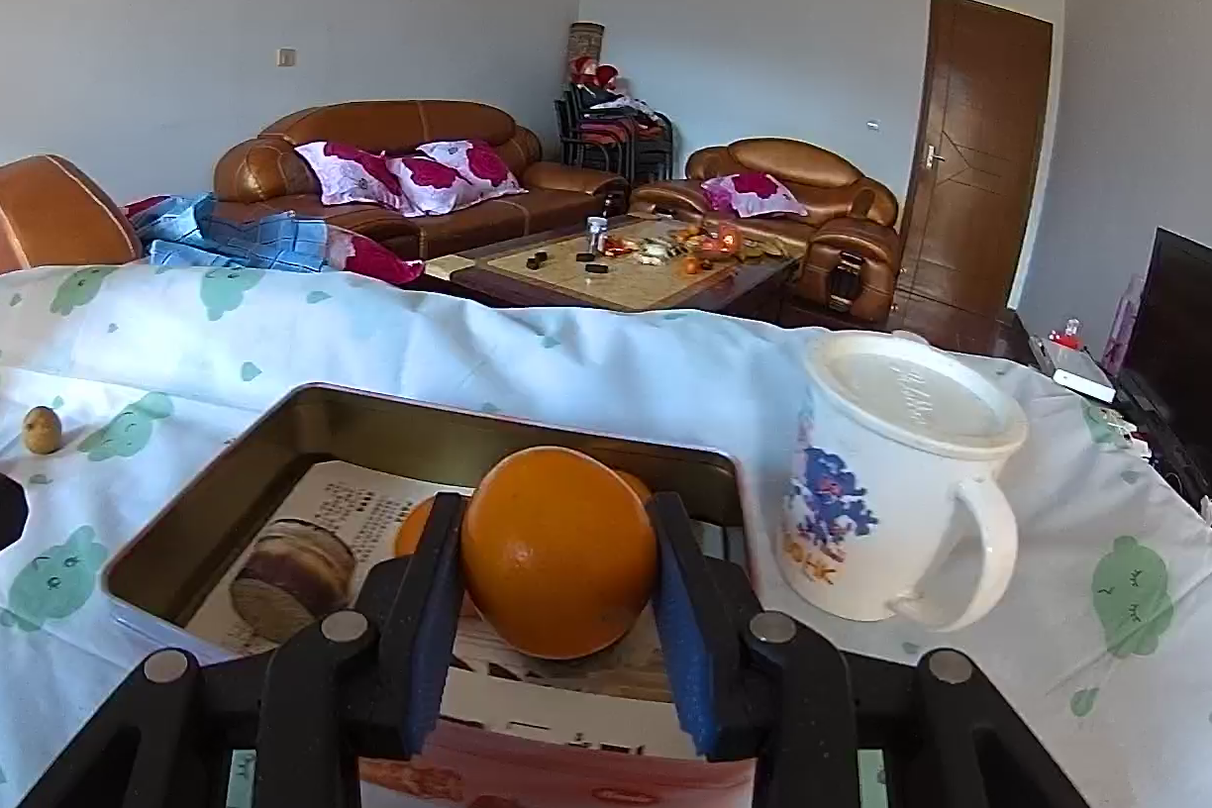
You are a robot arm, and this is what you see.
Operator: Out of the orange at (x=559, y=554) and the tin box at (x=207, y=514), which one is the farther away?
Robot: tin box
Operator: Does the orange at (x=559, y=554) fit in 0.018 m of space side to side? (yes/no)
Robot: no
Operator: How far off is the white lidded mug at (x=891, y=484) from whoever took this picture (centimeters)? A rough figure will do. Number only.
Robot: 19
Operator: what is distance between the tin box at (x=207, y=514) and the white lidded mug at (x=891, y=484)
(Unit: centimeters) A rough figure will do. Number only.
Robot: 25
